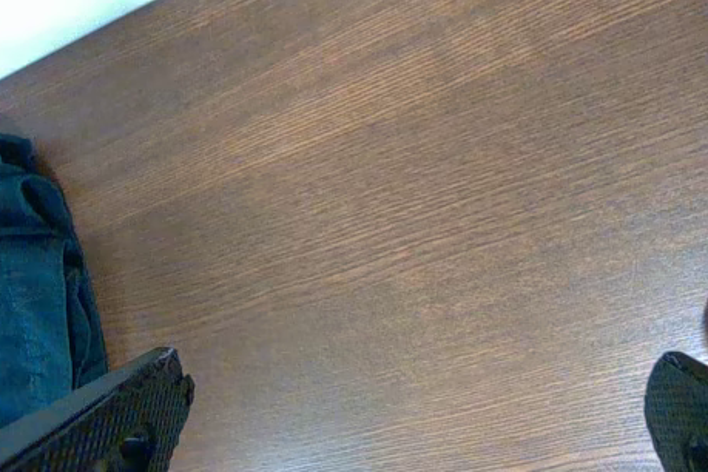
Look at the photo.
**Say how far the tool tip is from the navy garment at column 14, row 332. Report lengths in centimeters. Return JSON.**
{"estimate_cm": 41.5}

